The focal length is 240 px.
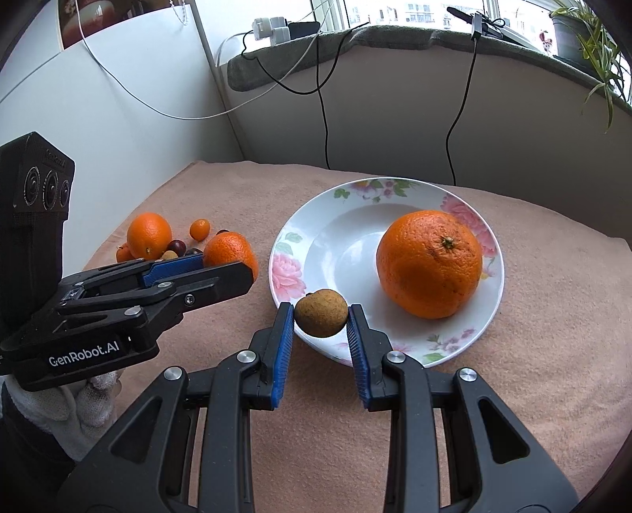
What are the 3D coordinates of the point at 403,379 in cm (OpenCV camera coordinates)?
(2.7, 4.1, 6.6)

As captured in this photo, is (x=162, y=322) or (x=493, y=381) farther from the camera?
(x=493, y=381)

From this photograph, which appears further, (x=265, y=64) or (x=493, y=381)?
(x=265, y=64)

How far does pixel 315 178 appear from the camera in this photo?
0.311 m

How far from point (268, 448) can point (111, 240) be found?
0.434m

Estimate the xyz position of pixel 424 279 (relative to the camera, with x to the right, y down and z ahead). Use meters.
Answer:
(0.060, 0.017, 0.126)

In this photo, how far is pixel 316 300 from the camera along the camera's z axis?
11.1 cm

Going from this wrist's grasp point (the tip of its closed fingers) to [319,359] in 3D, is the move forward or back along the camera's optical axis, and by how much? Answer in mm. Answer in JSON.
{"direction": "forward", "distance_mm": 27}

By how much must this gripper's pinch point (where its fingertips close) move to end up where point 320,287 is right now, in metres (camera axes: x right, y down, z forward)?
(0.001, -0.007, 0.055)

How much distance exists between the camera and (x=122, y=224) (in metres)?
0.350

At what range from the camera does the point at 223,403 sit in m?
0.055

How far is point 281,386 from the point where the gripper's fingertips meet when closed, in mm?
58

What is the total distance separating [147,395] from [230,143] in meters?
0.609

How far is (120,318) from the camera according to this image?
61mm

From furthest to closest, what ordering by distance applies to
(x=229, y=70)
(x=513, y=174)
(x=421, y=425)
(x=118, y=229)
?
(x=229, y=70) > (x=118, y=229) > (x=513, y=174) > (x=421, y=425)

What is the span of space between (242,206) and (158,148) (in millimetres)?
280

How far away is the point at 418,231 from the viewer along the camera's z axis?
0.137 metres

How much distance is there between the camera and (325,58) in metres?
0.315

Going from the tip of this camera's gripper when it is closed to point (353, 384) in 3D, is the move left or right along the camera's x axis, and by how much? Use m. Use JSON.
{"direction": "right", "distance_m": 0.022}

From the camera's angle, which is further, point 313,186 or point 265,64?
point 265,64

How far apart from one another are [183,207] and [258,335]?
330mm

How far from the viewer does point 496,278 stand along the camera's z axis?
13.4cm

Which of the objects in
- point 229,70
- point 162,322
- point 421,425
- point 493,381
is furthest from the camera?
point 229,70

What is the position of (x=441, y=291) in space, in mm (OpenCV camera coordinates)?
(70, 24, 123)

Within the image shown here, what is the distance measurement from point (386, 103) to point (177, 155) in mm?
422

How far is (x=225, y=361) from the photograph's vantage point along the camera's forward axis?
73 mm
